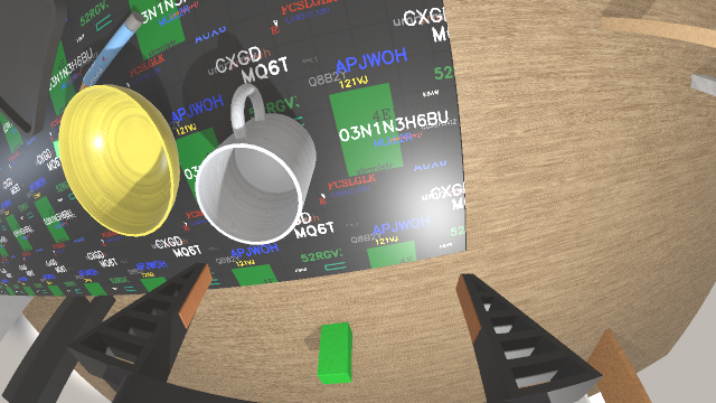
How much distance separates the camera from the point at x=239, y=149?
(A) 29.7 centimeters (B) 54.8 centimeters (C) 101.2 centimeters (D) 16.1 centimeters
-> A
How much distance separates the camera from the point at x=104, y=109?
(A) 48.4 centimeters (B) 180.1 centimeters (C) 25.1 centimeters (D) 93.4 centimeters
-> C
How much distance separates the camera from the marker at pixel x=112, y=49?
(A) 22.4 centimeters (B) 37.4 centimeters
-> A
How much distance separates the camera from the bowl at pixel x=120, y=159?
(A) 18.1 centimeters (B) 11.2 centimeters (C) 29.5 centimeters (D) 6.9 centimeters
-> C
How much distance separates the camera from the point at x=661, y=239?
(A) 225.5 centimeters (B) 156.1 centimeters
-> B
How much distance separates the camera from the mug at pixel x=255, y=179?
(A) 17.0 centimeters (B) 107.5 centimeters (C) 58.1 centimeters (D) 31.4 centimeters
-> D
